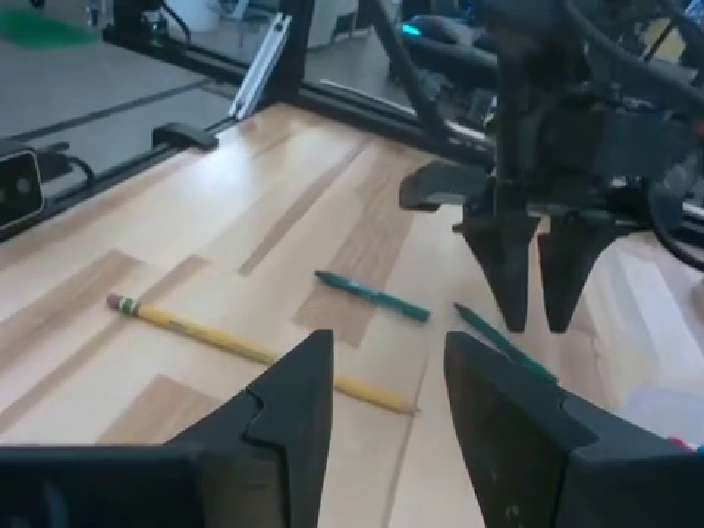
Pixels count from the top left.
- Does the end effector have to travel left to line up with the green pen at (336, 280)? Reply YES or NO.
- YES.
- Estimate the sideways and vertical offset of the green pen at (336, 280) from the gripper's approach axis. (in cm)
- Left: 1.8 cm / down: 7.4 cm.
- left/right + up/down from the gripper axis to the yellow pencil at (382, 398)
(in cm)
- Right: 0.9 cm / down: 10.7 cm.
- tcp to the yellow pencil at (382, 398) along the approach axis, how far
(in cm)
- Around 13.0 cm.
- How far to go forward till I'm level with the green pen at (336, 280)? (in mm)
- Around 225 mm.
